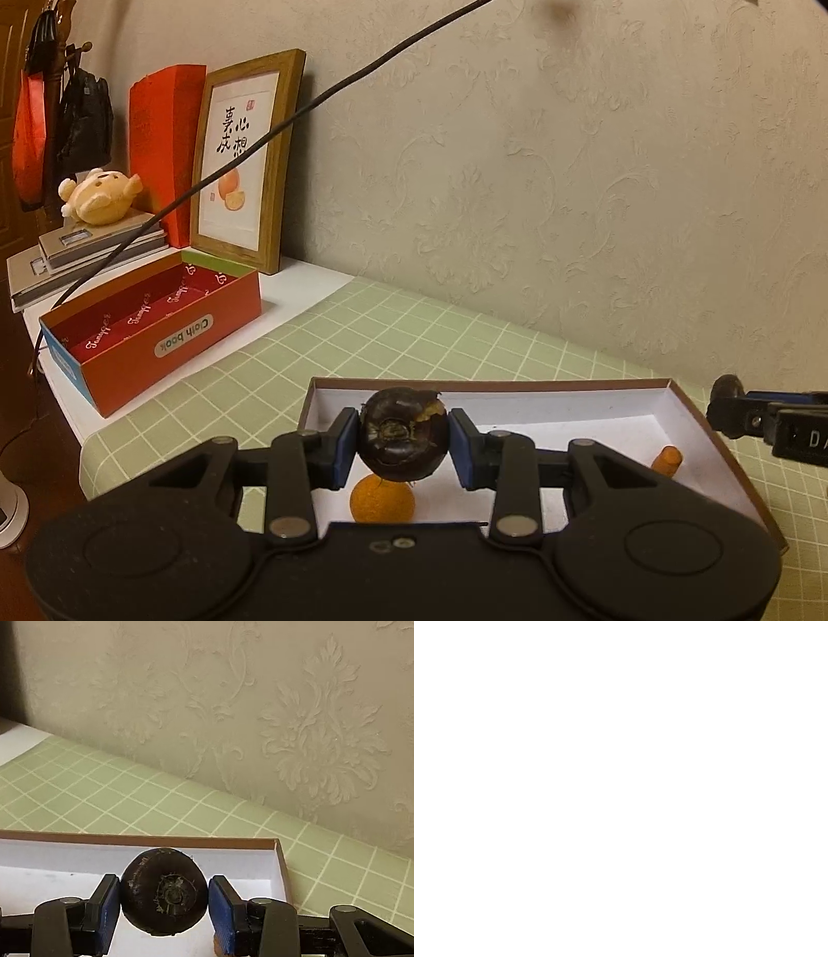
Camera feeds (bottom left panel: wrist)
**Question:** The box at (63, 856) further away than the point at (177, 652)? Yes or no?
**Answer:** no

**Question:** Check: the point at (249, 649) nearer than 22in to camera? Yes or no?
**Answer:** yes

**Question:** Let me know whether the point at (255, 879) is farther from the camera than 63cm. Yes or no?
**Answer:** no

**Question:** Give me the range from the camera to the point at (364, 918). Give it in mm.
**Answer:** around 86mm

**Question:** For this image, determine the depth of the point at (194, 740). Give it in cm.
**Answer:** around 45.5cm

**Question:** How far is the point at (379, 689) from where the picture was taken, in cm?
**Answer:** around 31.0cm

